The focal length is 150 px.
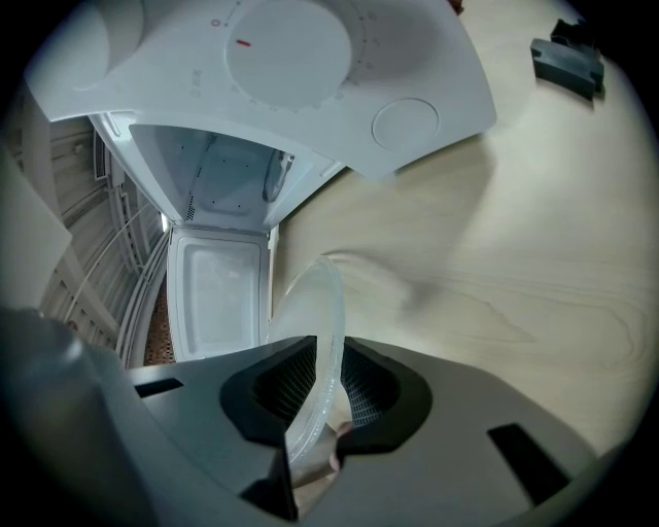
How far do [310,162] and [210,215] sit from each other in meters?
0.31

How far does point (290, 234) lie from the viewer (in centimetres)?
31.8

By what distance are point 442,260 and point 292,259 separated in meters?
0.25

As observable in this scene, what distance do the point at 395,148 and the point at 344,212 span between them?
0.10 metres

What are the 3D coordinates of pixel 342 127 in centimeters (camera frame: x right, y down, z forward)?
(0.9, -7.0, 6.6)

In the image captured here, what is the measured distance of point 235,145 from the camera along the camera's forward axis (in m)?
0.34

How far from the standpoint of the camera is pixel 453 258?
0.08 m

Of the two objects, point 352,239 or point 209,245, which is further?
point 209,245

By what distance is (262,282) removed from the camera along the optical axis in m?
0.38

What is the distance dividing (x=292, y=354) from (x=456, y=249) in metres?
0.12

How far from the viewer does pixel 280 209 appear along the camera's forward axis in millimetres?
255

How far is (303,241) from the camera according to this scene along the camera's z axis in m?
0.26

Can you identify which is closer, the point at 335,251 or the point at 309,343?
the point at 309,343

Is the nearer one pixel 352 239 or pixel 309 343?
pixel 309 343

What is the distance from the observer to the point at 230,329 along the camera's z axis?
0.34 meters

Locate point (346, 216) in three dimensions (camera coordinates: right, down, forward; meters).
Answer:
(0.024, -0.051, 0.174)

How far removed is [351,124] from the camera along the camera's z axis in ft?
0.21
